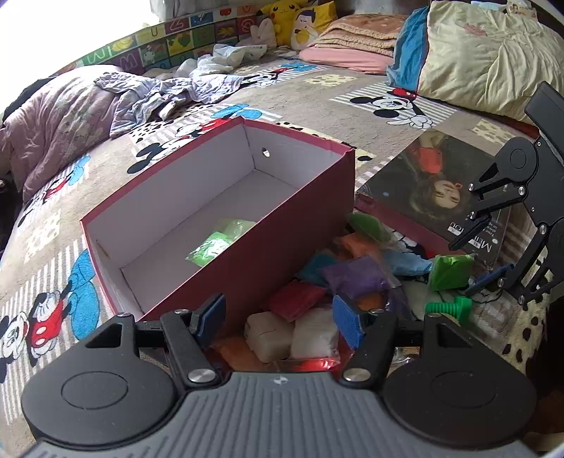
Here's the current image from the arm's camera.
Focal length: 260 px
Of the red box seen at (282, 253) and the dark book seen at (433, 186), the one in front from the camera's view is the red box.
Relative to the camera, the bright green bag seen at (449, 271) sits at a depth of 23 centimeters.
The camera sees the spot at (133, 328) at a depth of 8 centimeters.
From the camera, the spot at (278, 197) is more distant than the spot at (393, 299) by 16 centimeters.
